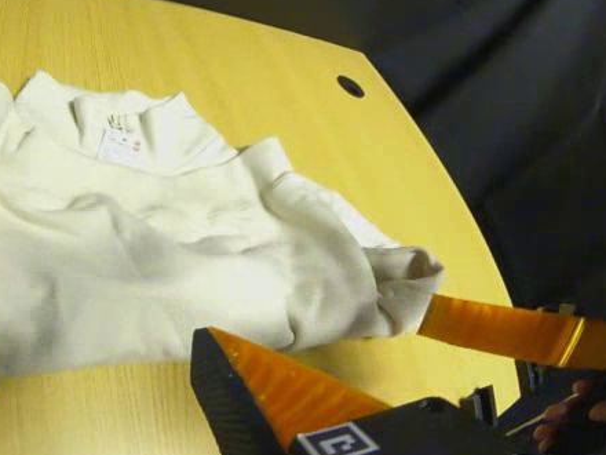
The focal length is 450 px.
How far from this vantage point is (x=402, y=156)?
65.4 cm

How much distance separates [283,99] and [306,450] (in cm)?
52.6

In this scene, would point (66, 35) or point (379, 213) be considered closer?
point (66, 35)

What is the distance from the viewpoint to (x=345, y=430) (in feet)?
0.311

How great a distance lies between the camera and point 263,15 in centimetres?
62.2

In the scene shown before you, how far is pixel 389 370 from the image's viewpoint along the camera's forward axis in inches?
16.19

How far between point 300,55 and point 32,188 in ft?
1.684

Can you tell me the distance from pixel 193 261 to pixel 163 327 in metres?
0.062

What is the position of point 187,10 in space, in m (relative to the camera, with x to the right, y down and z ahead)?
(-0.146, -0.356, 0.556)

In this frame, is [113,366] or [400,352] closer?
[113,366]

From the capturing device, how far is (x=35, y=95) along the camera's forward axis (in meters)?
0.315

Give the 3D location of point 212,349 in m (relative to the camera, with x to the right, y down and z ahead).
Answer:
(-0.027, 0.048, 0.146)

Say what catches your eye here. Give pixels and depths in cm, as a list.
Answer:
- cream sweatshirt [98,244]: 29.2 cm

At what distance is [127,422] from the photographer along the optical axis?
0.813ft

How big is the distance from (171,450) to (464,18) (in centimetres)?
84.8

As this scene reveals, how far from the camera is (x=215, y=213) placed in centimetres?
37.6

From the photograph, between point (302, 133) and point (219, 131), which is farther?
point (302, 133)

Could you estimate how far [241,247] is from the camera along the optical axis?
368 millimetres
